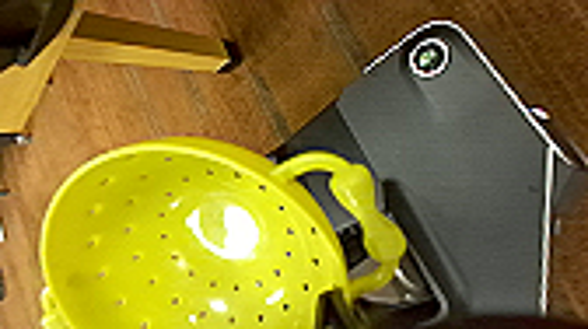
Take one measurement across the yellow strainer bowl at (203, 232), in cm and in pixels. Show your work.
Real size: about 15.9 cm
Edge pixels: (43, 232), (397, 232)
Size in the image = 397 - 43 = 354 px
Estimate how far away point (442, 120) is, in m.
0.475
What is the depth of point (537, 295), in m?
0.420
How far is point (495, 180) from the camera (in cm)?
44.1
